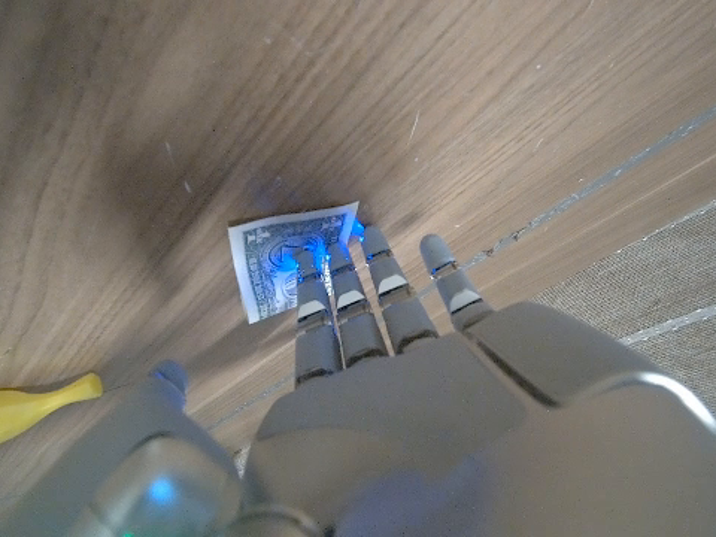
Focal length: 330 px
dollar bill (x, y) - (269, 257)
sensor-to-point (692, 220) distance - 31 centimetres.
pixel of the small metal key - Not in view.
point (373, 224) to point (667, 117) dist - 15 centimetres.
